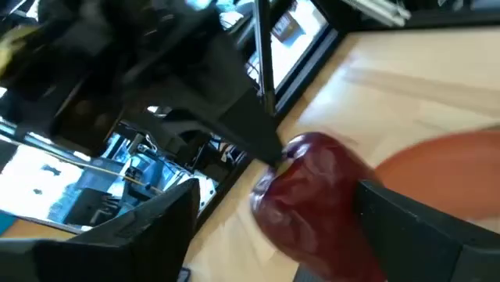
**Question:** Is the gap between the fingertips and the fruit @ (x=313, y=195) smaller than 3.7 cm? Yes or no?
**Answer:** Yes.

